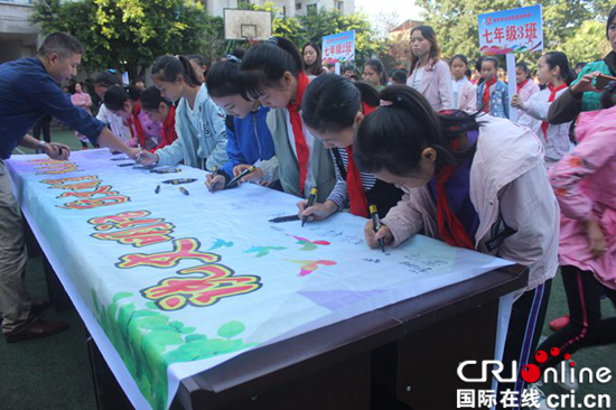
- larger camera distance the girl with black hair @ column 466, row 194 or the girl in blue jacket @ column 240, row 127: girl in blue jacket
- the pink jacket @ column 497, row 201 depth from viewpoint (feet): 5.9
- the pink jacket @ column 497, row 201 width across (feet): 1.5
